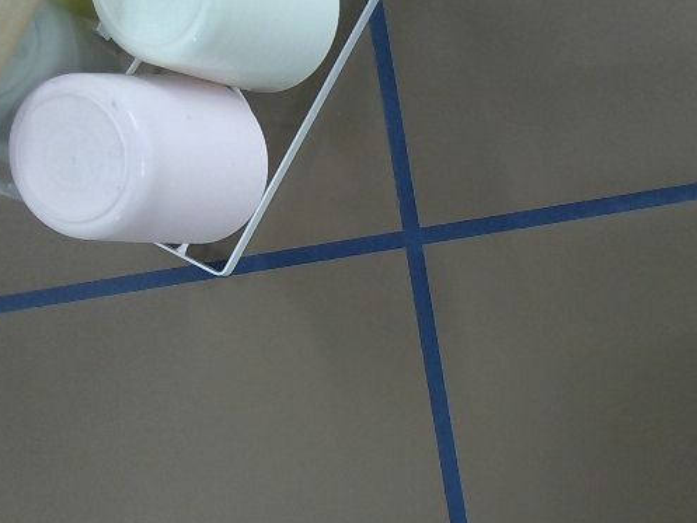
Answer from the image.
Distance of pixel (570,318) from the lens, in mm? 370 mm.
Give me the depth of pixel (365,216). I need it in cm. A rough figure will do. About 38 cm.
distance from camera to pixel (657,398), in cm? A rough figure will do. It's 36 cm away.
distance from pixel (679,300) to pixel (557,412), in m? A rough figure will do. It's about 0.10 m.
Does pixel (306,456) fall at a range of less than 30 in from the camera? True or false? true
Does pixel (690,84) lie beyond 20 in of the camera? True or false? false
